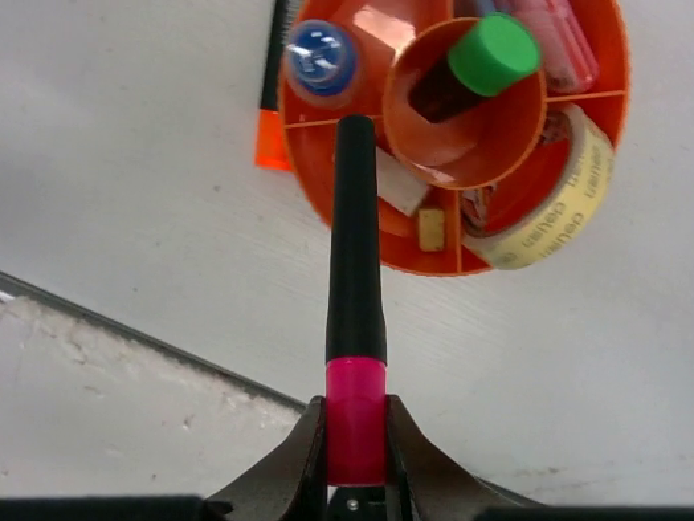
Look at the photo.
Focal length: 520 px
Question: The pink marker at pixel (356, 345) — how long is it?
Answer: 10.4 cm

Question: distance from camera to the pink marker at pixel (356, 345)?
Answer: 13.5 cm

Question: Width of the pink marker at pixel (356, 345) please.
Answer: 1.4 cm

